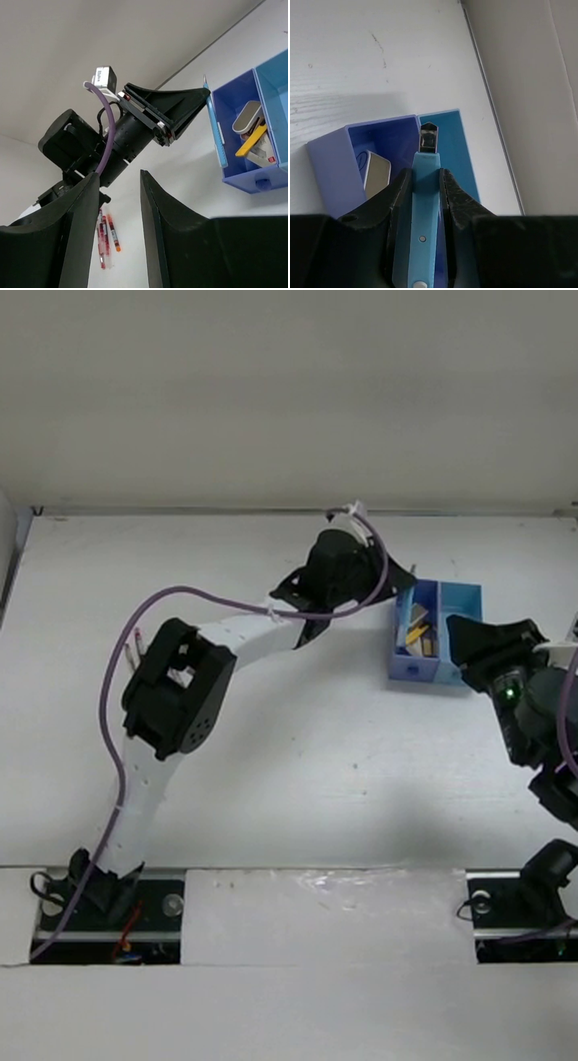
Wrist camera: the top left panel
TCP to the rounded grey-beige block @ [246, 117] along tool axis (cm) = 18.8
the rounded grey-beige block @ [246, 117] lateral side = right
